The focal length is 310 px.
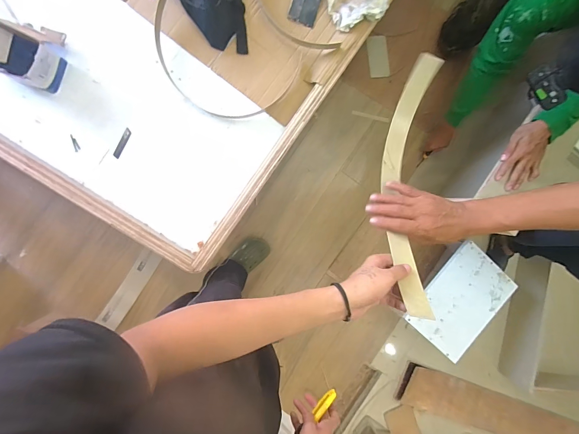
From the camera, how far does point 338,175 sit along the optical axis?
4.229ft

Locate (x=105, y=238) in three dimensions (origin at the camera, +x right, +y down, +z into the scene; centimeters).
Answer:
(-70.6, 8.4, 119.9)

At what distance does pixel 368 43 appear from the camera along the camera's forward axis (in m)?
1.306

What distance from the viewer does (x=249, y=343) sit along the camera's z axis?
1.165 feet

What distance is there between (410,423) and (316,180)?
1152mm

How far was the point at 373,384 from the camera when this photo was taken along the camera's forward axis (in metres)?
1.388

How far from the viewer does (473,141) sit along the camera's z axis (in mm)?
1317

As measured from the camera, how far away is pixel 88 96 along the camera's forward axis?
2.615ft

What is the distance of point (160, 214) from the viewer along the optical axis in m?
0.858

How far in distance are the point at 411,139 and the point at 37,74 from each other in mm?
1340

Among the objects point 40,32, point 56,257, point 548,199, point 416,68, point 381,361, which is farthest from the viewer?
point 381,361

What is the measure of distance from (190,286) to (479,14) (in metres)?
1.515

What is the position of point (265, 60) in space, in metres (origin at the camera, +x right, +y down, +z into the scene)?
(-0.067, -0.432, 0.860)

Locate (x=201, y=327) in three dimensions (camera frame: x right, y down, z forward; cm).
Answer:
(-9.4, 11.9, 33.5)

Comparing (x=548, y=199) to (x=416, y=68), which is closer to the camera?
(x=548, y=199)

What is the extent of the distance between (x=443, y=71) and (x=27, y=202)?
173.4cm

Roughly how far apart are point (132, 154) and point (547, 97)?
3.369 feet

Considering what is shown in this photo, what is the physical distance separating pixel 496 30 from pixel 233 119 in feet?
2.623

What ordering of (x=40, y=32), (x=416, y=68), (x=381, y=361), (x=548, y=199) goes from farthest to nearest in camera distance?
1. (x=381, y=361)
2. (x=40, y=32)
3. (x=416, y=68)
4. (x=548, y=199)

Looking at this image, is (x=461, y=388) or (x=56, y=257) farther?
(x=461, y=388)

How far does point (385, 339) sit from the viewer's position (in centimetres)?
135.5

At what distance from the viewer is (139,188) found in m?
0.846

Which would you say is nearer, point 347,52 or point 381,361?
point 347,52
